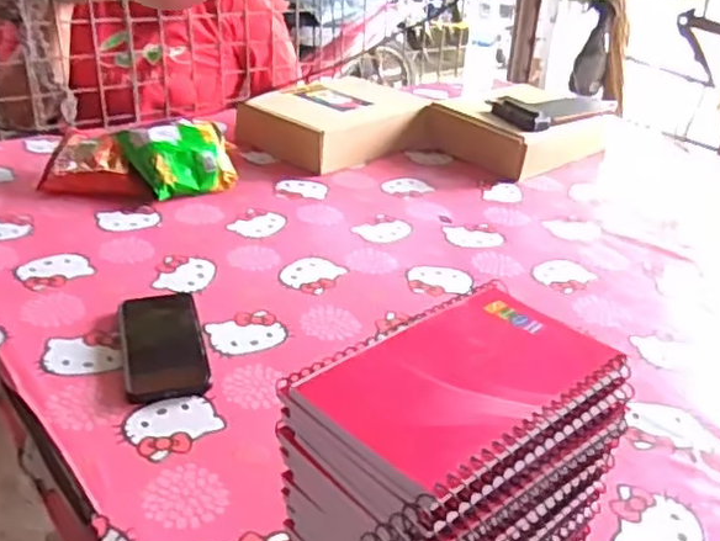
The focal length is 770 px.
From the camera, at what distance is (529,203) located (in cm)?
114.7

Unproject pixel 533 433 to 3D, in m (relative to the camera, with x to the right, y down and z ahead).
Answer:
(0.068, 0.064, 0.297)

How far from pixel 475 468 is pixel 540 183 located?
3.290 ft

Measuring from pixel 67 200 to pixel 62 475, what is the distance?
54.0 cm

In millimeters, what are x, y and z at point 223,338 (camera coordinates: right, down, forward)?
(-138, 69, 799)

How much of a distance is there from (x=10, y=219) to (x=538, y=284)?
67.7cm

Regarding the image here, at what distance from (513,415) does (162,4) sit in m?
1.248

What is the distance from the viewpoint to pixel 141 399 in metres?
0.709

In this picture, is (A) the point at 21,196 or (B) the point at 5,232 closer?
(B) the point at 5,232

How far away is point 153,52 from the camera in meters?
1.399

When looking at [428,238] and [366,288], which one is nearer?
[366,288]

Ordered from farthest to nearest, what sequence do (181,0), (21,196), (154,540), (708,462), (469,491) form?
(181,0)
(21,196)
(708,462)
(154,540)
(469,491)

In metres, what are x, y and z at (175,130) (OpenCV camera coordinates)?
(-0.262, -0.201, 1.122)

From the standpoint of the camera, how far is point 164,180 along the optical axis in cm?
108.4

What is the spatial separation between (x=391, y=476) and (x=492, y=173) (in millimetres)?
999

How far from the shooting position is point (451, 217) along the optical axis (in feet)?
3.607

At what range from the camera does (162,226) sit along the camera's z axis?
1029 millimetres

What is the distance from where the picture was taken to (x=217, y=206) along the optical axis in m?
1.077

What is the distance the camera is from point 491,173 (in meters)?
1.229

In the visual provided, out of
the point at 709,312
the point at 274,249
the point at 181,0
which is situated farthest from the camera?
the point at 181,0

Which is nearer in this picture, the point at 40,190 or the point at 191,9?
the point at 40,190

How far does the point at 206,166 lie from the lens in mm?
1112

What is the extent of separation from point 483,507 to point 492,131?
1000mm
